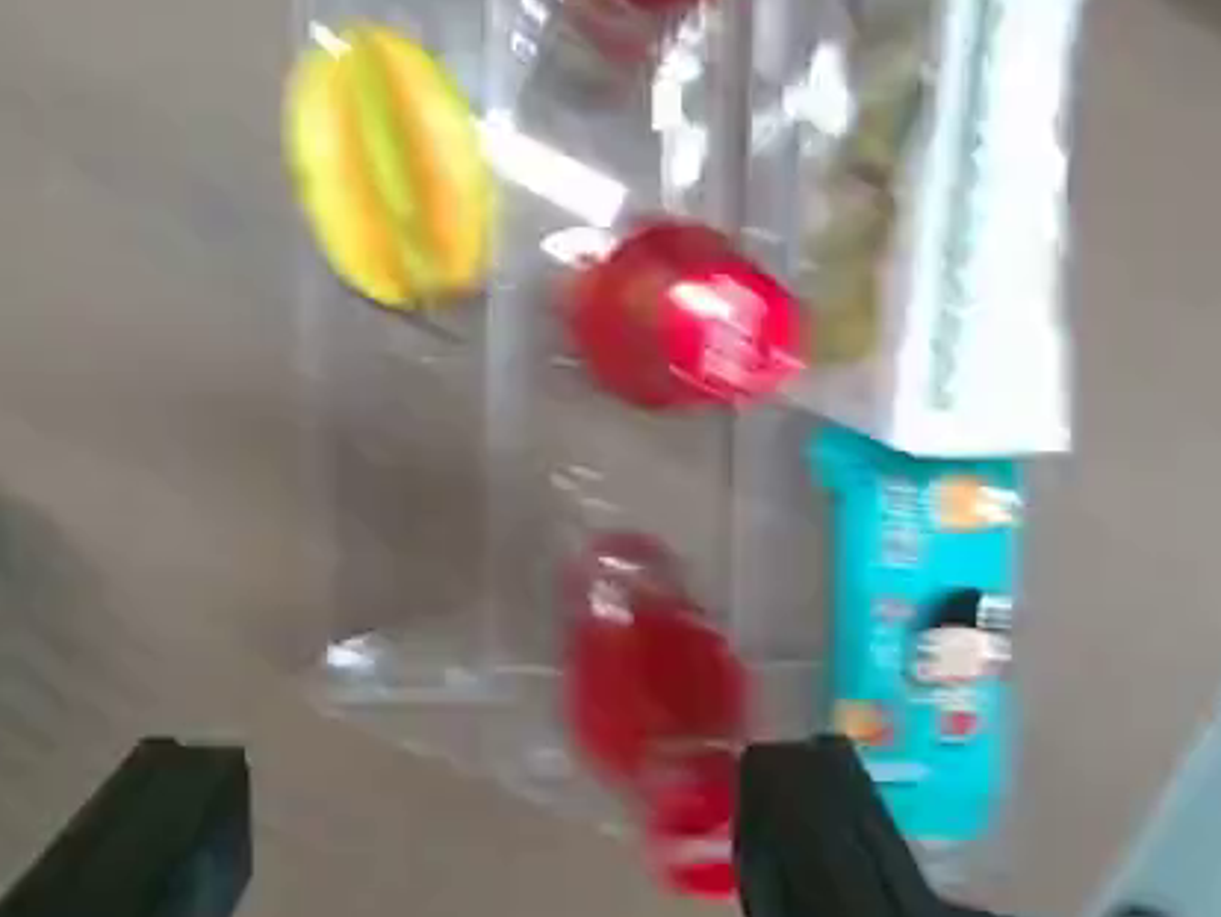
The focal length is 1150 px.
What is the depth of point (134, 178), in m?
0.457
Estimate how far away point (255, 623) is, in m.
0.482
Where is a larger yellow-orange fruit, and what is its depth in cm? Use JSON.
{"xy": [387, 157], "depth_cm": 39.7}
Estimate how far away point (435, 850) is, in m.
0.501
